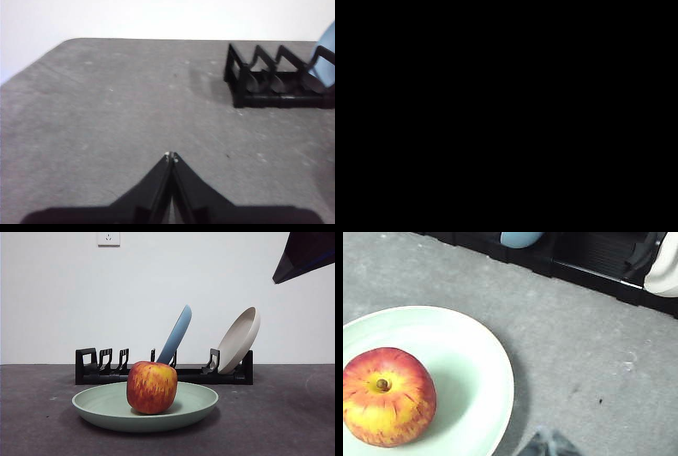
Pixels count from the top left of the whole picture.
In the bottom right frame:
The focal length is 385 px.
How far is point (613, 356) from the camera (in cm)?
36.5
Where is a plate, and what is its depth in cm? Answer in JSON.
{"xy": [468, 384], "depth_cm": 35.1}
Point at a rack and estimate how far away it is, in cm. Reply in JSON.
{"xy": [601, 251], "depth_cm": 43.8}
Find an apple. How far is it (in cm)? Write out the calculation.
Pixel: (385, 395)
Opposite edges: (368, 351), (404, 443)
Apparent size = √((404 - 368)² + (443 - 351)²) = 99 px
True size ≈ 7.3 cm
Distance from the camera = focal length × true size / apparent size = 385 × 7.3 / 99 = 28.4 cm
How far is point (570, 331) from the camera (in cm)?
38.2
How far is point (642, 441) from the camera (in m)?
0.318
